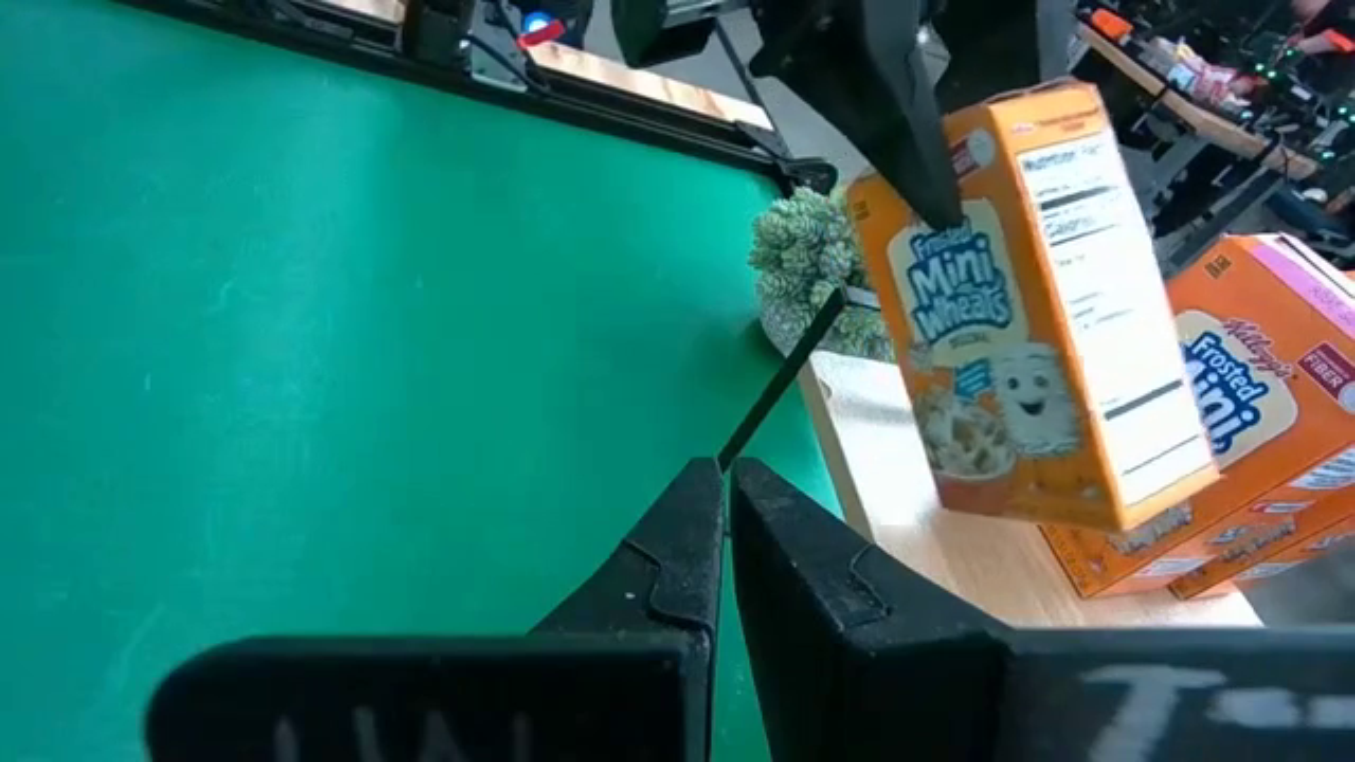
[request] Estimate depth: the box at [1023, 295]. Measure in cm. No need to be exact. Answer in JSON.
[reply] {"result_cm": 19}
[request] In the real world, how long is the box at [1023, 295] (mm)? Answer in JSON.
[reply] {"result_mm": 118}
